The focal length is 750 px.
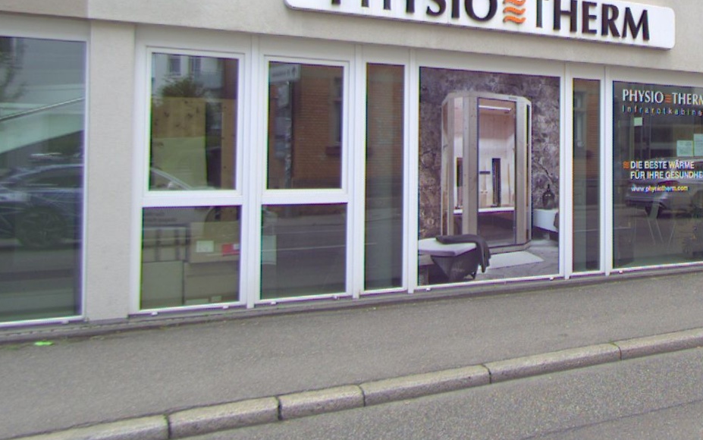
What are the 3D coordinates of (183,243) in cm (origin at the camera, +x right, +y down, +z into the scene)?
(-153, 20, 755)

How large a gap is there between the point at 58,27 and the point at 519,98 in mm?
4705

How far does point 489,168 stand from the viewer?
8.40 metres

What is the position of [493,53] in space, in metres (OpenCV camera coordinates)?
(1.61, -1.83, 8.35)

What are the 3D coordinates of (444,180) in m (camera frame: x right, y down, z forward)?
(1.03, -0.42, 8.28)

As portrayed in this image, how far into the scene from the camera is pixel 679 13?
9.03 m

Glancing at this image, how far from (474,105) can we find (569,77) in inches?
56.5

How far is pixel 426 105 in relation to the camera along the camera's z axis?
8115mm

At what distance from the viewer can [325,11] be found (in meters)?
7.48

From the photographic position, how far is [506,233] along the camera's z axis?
8.55 metres

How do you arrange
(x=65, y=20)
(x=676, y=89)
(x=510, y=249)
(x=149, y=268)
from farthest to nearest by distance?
(x=676, y=89), (x=510, y=249), (x=149, y=268), (x=65, y=20)

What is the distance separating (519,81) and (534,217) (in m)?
1.56

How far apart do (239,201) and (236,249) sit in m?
0.44

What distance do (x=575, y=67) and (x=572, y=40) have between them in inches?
16.5

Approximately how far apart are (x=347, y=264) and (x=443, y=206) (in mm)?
1221

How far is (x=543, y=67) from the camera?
28.1 ft

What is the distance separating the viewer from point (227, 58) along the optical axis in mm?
7427

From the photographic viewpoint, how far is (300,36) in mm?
7608

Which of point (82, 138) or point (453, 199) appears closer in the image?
point (82, 138)

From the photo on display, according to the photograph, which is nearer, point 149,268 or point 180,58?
point 149,268

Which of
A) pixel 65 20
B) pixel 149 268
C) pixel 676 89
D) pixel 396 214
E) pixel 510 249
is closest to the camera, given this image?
pixel 65 20

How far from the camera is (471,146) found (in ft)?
27.6

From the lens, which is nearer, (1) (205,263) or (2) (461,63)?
(1) (205,263)
